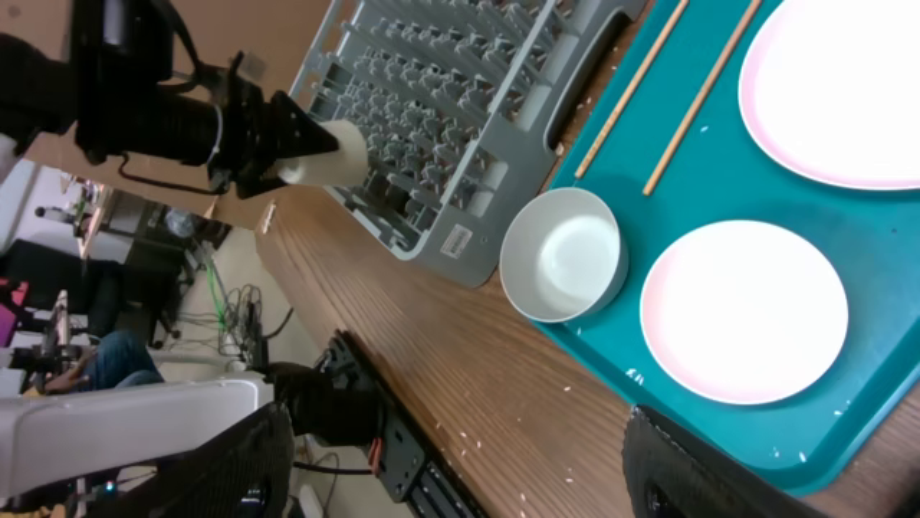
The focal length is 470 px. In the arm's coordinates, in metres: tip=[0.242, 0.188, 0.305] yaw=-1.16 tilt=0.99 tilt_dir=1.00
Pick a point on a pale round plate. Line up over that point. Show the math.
Pale round plate: at (742, 307)
Where the gripper would land: (749, 424)
Error right in the image ≈ 0.011 m
Error up in the image ≈ 0.079 m
Image right, in the arm's axes = (cos(yaw), sin(yaw)) = (cos(-1.16), sin(-1.16)) = (0.399, -0.917)
Image up, in the arm's axes = (-sin(yaw), cos(yaw)) = (0.917, 0.399)
Move = error right · image right + error up · image up = 0.011 · (0.399, -0.917) + 0.079 · (0.917, 0.399) = (0.077, 0.021) m
New position = tip + move = (0.242, 0.188) + (0.077, 0.021) = (0.319, 0.209) m
Distance to move = √(0.077² + 0.021²) = 0.080 m
Already lined up (within 0.02 m)? 0.080 ≥ 0.02, so no
